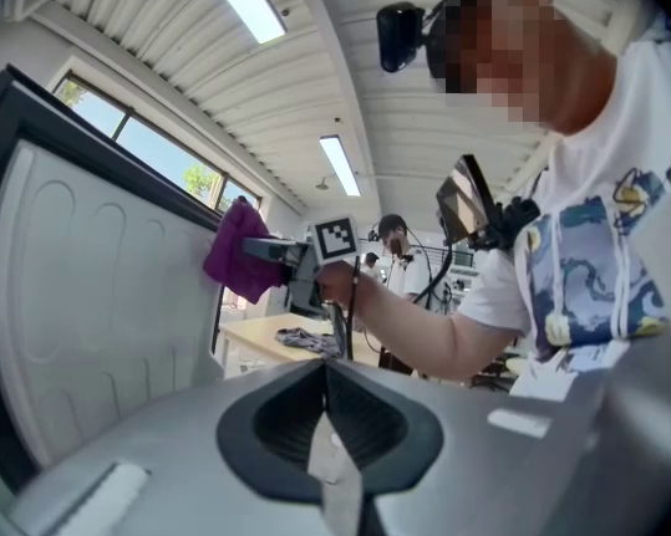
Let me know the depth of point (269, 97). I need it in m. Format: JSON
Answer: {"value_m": 1.34}
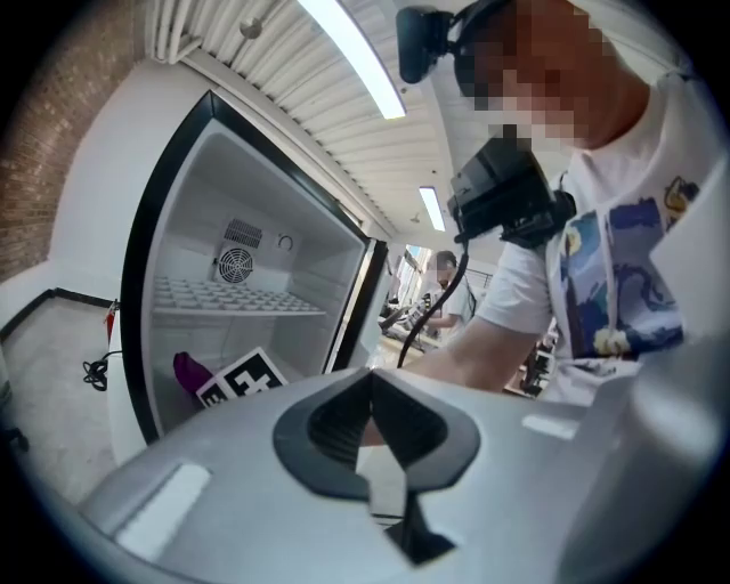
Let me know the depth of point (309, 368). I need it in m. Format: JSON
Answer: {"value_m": 0.38}
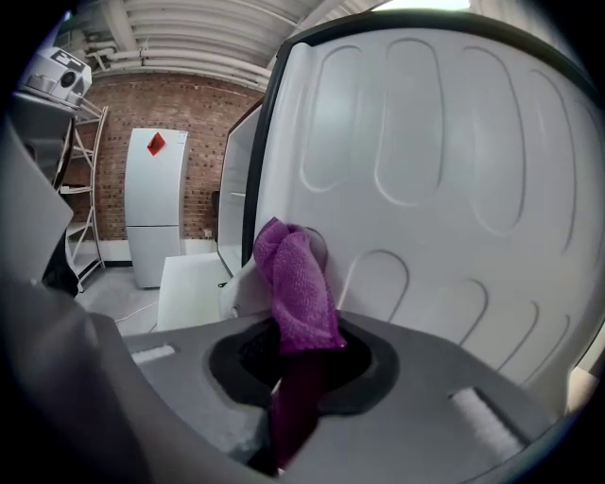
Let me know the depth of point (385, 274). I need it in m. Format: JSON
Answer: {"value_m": 0.08}
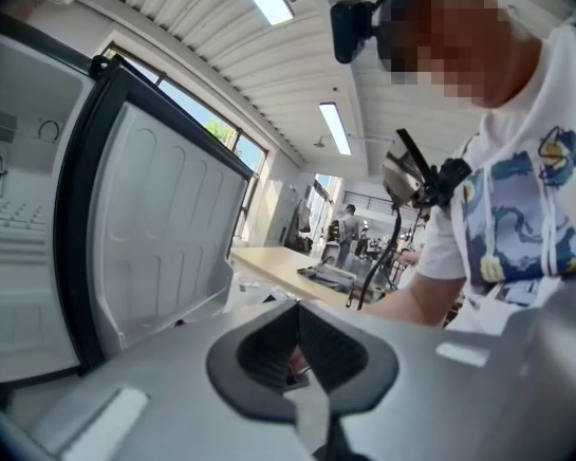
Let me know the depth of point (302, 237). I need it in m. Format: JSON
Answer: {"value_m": 3.91}
